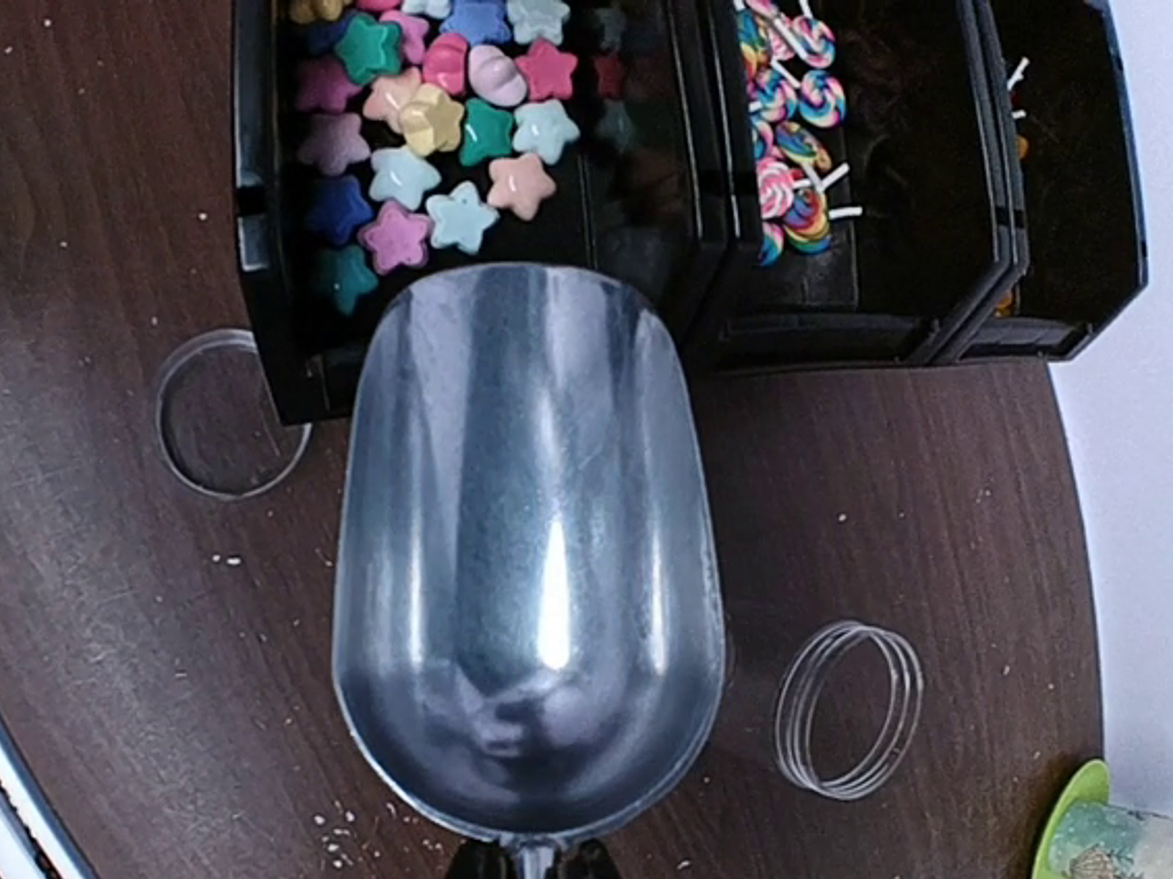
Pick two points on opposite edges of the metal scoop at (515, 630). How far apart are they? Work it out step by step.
Actual size ≈ 6.0 cm
Opposite edges: (334, 630), (722, 630)
Size in pixels = 722 − 334 = 388 px
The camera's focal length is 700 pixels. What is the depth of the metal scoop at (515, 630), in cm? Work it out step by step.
Distance from the camera = focal length × actual size / size in pixels = 700 × 6.0 / 388 = 10.8 cm
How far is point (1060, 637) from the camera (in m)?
0.457
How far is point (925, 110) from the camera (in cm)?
21.1
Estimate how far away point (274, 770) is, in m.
0.263
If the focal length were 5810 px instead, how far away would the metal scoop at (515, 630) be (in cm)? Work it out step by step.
Distance from the camera = focal length × actual size / size in pixels = 5810 × 6.0 / 388 = 89.8 cm
